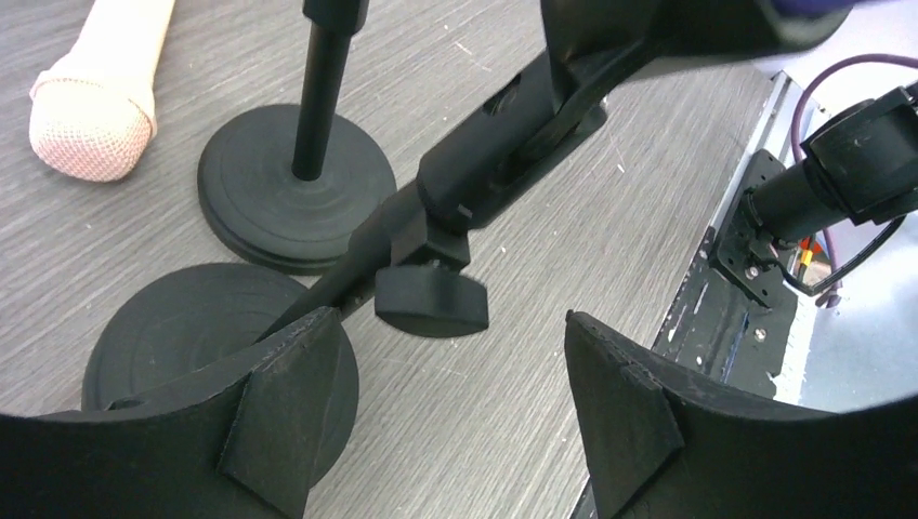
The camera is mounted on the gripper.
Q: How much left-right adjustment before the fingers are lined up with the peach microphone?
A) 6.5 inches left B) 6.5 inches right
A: A)
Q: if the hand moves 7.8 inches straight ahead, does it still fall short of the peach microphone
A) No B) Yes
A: A)
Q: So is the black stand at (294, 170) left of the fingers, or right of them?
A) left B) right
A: A)
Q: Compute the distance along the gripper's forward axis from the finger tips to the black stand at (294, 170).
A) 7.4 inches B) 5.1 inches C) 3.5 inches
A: B)
